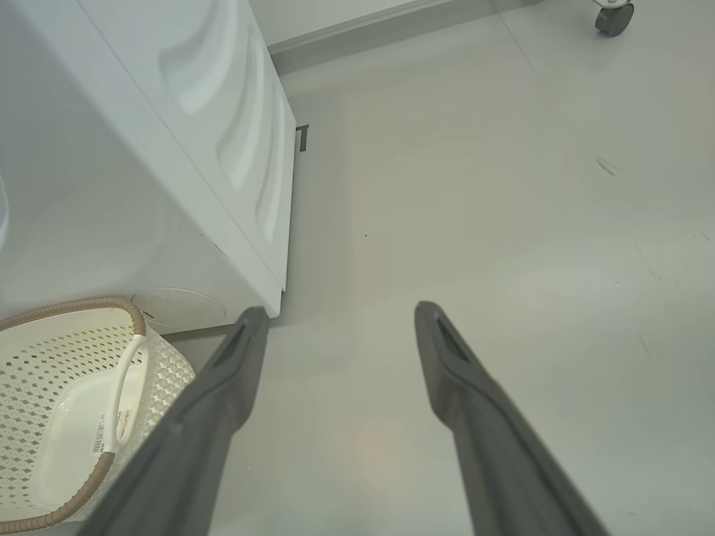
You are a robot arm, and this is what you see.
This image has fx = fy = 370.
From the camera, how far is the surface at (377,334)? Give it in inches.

17.3 inches

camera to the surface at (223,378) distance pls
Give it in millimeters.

78 millimeters

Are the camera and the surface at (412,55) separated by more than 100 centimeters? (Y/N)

N

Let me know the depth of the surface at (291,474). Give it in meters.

0.377 meters

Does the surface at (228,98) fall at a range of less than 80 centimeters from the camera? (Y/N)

Y

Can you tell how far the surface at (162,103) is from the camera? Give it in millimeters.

283 millimeters

